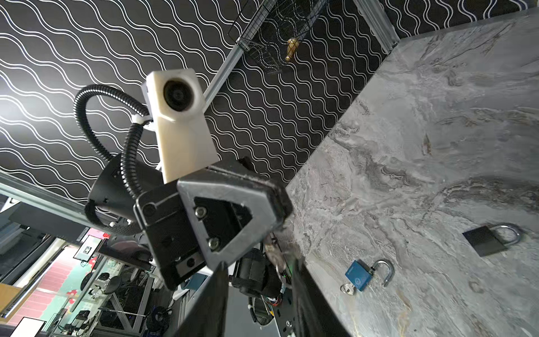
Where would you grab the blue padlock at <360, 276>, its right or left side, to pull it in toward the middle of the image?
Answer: left
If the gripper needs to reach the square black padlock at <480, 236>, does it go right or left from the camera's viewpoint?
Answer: right
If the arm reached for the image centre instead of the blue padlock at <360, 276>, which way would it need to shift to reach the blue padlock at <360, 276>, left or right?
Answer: right
